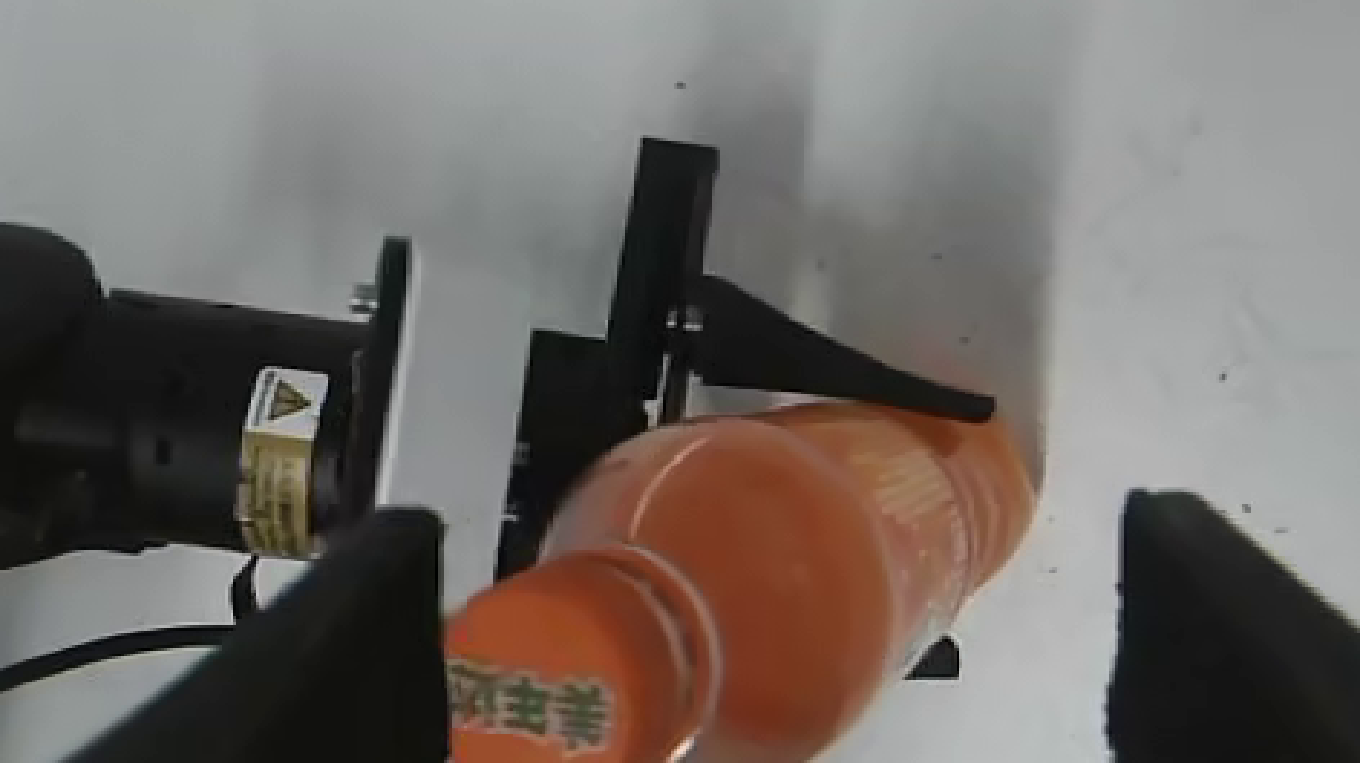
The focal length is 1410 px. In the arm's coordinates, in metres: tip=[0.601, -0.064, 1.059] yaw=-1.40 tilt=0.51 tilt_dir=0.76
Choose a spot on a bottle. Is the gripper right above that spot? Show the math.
Bottle: at (819, 542)
Where the gripper would land: (1065, 399)
Offset right in the image ≈ -0.020 m
Offset up in the image ≈ -0.009 m
Image right, in the arm's axes = (cos(yaw), sin(yaw)) = (cos(-1.40), sin(-1.40)) = (0.170, -0.985)
Image up, in the arm's axes = (-sin(yaw), cos(yaw)) = (0.985, 0.170)
Move = offset right × image right + offset up × image up = -0.020 × (0.170, -0.985) + (-0.009) × (0.985, 0.170) = (-0.012, 0.018) m
Goal = tip + move = (0.601, -0.064) + (-0.012, 0.018) = (0.589, -0.046) m
Distance to move = √((-0.012)² + 0.018²) = 0.022 m
Lined up (within 0.02 m)? 0.022 ≥ 0.02, so no
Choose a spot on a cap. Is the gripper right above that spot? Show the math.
Cap: at (554, 695)
Where the gripper would land: (1065, 399)
Offset right in the image ≈ -0.039 m
Offset up in the image ≈ -0.020 m
Image right, in the arm's axes = (cos(yaw), sin(yaw)) = (cos(-1.40), sin(-1.40)) = (0.170, -0.985)
Image up, in the arm's axes = (-sin(yaw), cos(yaw)) = (0.985, 0.170)
Move = offset right × image right + offset up × image up = -0.039 × (0.170, -0.985) + (-0.020) × (0.985, 0.170) = (-0.026, 0.035) m
Goal = tip + move = (0.601, -0.064) + (-0.026, 0.035) = (0.575, -0.029) m
Distance to move = √((-0.026)² + 0.035²) = 0.044 m
Lined up (within 0.02 m)? 0.044 ≥ 0.02, so no
